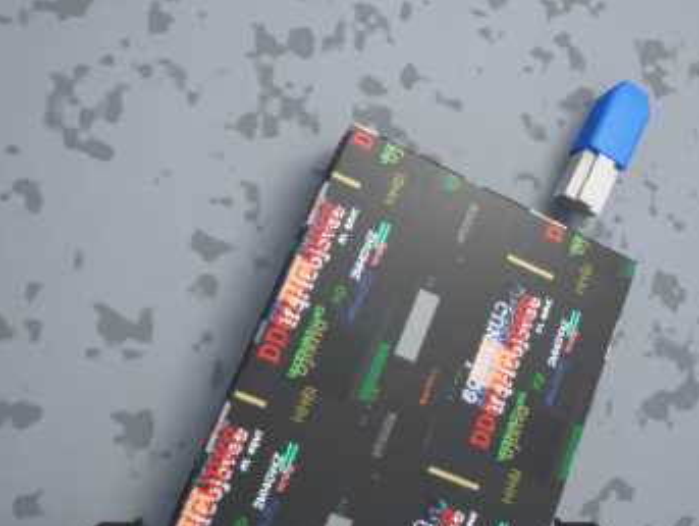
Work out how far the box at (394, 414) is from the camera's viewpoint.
13.9 cm
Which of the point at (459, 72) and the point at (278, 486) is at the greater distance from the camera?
The point at (459, 72)
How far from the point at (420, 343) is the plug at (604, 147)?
7.7 cm
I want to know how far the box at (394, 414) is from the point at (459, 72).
9.6 cm
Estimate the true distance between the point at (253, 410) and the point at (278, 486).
1.7 cm
